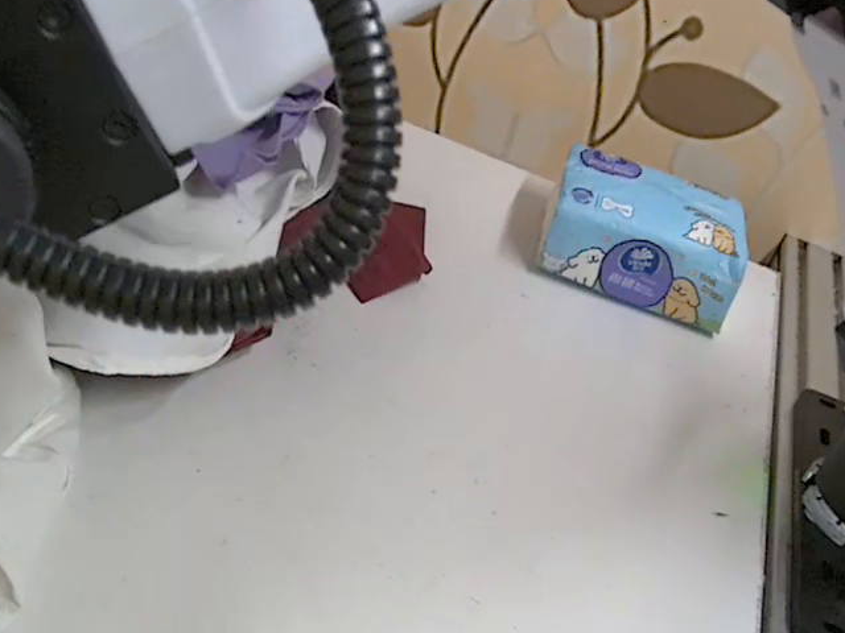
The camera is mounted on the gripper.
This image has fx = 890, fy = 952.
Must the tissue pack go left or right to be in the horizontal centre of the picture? left
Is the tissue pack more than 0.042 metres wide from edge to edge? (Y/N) Y
